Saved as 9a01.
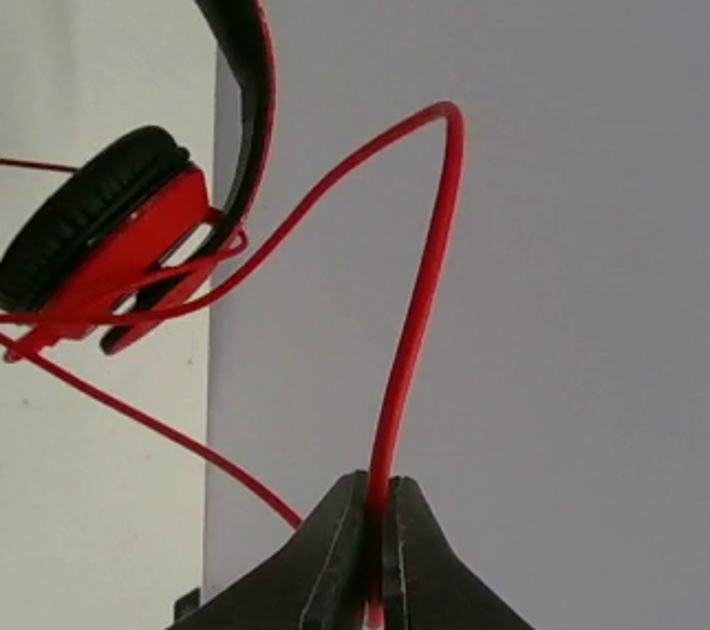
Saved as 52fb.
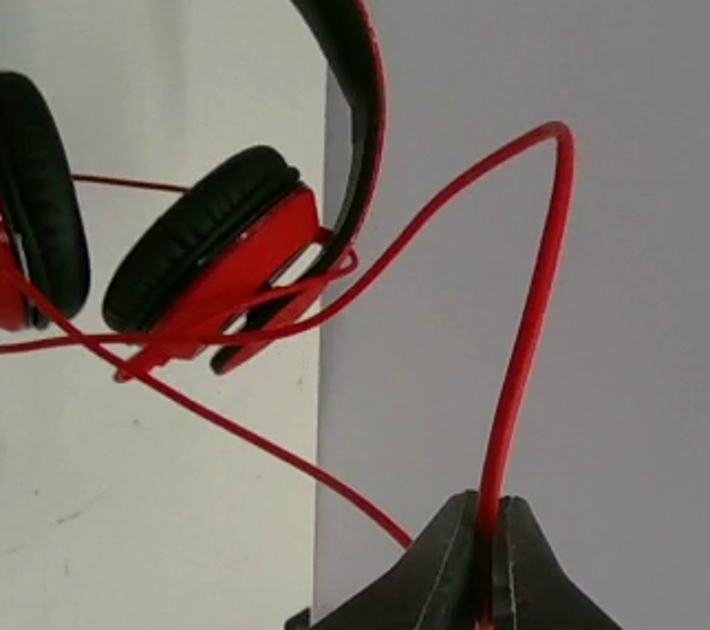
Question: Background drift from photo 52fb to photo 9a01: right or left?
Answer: Left

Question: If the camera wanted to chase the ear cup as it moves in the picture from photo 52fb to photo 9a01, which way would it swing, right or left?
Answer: Left

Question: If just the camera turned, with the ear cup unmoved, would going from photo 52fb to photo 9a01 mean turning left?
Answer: No

